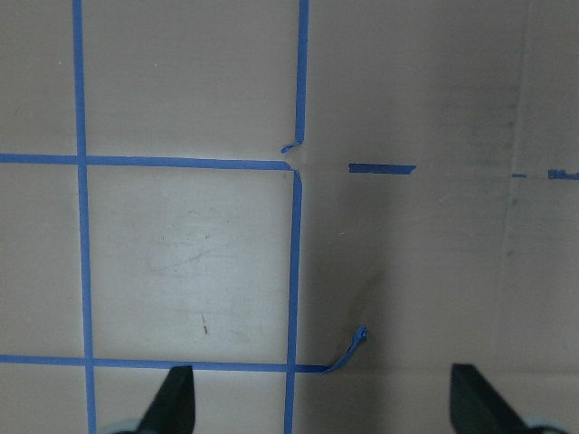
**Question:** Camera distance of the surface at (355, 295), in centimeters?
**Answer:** About 48.9 cm

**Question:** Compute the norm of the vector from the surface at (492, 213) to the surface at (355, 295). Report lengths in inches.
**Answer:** About 7.1 in

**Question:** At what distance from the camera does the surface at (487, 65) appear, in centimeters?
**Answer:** About 45.3 cm

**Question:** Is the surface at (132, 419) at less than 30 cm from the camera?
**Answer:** No

